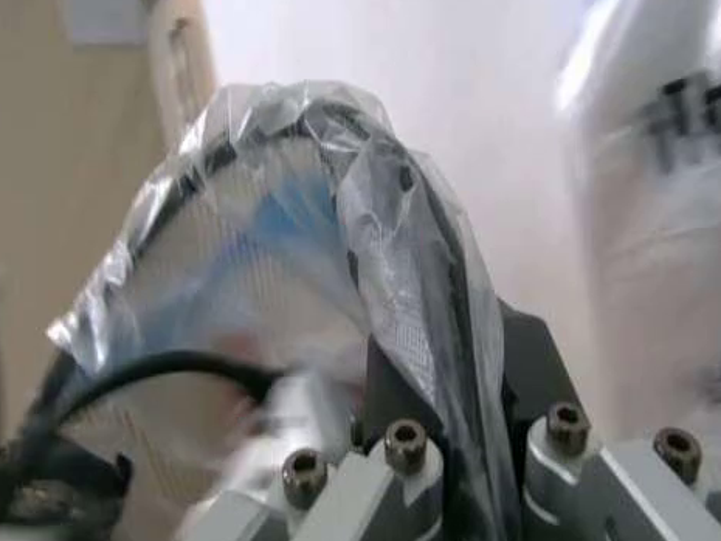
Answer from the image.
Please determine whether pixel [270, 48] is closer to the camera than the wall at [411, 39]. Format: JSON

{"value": false}

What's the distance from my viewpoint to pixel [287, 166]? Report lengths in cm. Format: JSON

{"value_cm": 15.3}

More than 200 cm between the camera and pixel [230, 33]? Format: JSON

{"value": false}

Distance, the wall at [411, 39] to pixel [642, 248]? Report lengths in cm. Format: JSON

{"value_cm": 30.7}

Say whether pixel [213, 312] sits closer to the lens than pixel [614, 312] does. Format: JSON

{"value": true}

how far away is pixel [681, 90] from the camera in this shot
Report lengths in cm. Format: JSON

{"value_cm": 33.5}

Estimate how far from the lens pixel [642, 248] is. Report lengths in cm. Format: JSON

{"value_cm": 35.6}

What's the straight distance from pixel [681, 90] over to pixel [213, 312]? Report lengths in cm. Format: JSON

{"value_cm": 33.0}

